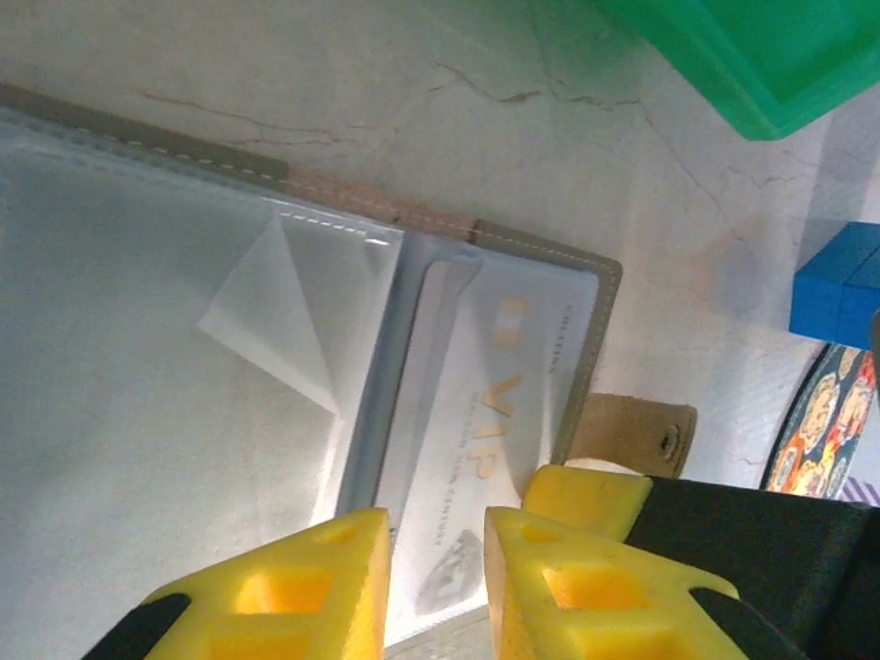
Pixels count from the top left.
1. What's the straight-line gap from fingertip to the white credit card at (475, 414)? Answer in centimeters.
4.0
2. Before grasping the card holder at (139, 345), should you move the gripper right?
nope
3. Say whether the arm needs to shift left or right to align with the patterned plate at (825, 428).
right
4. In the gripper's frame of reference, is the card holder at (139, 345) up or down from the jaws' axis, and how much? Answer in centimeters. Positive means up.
3.4
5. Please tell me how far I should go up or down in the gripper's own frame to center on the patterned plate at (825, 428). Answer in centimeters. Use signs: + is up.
-13.1
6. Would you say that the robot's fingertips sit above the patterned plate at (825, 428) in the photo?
nope
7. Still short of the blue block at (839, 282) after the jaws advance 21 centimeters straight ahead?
nope
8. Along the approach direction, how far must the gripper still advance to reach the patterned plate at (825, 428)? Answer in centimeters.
20.9
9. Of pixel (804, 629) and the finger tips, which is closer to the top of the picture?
the finger tips
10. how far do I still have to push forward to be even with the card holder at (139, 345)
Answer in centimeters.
0.6
